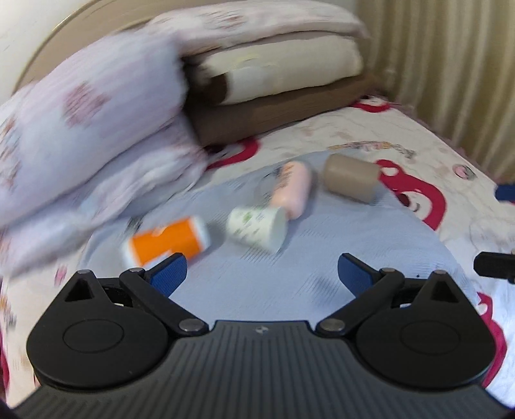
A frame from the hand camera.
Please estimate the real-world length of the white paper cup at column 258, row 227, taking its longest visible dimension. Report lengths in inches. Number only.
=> 4
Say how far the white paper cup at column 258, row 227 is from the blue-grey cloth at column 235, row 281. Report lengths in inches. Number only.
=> 3
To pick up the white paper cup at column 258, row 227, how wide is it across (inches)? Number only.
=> 2
